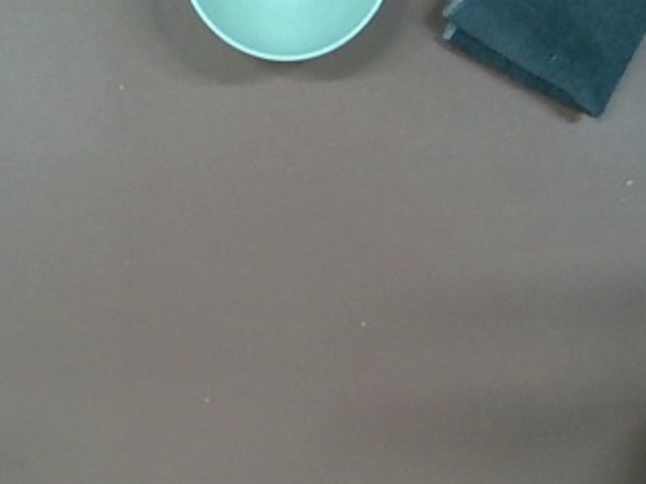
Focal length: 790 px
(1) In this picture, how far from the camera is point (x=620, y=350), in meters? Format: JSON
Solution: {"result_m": 0.544}
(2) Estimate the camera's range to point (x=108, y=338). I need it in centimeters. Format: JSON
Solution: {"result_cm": 51.9}
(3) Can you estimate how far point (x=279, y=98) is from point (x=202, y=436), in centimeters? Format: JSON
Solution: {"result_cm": 23.3}
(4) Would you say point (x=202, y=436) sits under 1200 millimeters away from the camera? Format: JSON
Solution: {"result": true}
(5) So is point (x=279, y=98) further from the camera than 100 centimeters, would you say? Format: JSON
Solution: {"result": false}
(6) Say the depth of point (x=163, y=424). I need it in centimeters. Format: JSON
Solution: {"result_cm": 52.9}
